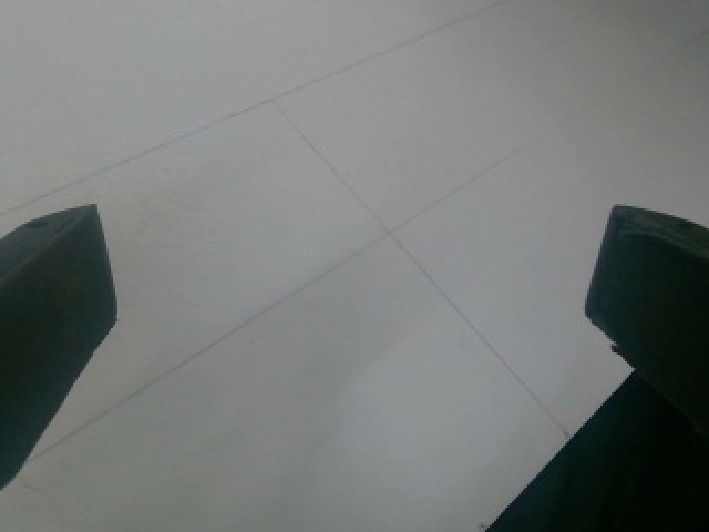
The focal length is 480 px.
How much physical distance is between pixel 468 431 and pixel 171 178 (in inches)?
6.30

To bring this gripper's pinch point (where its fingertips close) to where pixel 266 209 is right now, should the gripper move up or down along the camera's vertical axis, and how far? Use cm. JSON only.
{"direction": "up", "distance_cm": 2.0}

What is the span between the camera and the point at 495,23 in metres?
0.307

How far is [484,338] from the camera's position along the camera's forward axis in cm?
20.2

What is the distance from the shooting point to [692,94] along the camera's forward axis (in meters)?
0.313

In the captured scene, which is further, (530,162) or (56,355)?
(530,162)

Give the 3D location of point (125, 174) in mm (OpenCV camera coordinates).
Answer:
(-100, -40, 202)

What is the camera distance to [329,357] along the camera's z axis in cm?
18.3

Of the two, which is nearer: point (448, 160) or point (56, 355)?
point (56, 355)

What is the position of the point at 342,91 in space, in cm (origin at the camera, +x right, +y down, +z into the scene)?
(-0.7, -9.1, 25.2)

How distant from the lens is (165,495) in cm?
15.0

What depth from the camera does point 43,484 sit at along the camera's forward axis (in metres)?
0.143

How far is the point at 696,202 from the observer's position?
10.50 inches

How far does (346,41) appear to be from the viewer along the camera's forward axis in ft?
0.892

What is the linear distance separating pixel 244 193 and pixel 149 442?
10.8 cm

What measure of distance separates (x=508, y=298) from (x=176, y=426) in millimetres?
144

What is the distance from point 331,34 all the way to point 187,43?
8.0 centimetres

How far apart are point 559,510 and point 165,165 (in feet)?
0.682

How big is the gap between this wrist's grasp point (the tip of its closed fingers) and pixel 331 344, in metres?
0.086

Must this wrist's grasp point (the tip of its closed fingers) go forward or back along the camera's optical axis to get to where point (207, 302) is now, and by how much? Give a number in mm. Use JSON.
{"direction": "forward", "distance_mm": 75}

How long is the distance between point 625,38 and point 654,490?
281 millimetres

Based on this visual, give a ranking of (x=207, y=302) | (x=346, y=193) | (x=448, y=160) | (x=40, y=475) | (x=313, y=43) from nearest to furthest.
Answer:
(x=40, y=475) → (x=207, y=302) → (x=346, y=193) → (x=448, y=160) → (x=313, y=43)

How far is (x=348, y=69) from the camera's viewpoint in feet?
0.855

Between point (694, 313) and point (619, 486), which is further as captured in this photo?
point (619, 486)

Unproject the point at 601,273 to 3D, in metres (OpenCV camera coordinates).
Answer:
(0.042, 0.001, 0.085)

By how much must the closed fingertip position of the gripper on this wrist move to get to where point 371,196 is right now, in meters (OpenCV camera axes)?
(0.011, -0.028, 0.116)

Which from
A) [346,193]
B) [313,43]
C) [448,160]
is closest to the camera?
[346,193]
